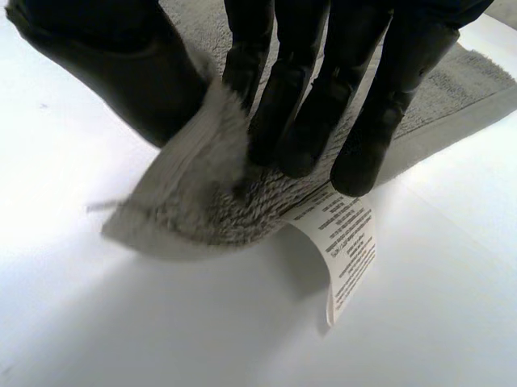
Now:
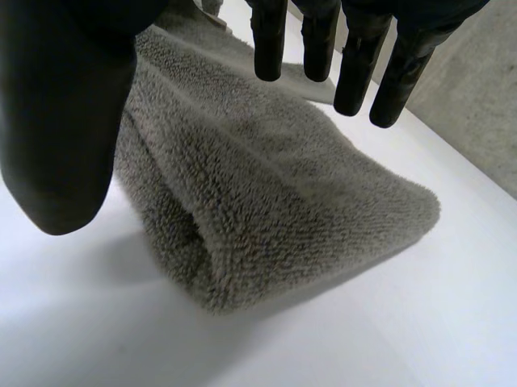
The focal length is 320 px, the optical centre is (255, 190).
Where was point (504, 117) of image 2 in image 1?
out of view
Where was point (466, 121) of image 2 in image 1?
out of view
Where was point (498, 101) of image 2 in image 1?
out of view
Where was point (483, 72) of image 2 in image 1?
out of view
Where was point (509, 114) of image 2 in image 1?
out of view
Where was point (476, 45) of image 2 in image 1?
out of view
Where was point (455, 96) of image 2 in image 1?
out of view
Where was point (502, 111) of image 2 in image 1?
out of view
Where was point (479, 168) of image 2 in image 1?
out of view
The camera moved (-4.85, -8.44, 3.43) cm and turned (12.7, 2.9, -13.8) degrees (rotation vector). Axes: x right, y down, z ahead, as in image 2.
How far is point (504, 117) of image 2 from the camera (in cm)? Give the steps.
In image 1: out of view, so can't triangulate
Depth by eye ~ 54.8 cm
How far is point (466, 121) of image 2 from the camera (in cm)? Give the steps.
In image 1: out of view, so can't triangulate
Depth by eye ~ 58.8 cm
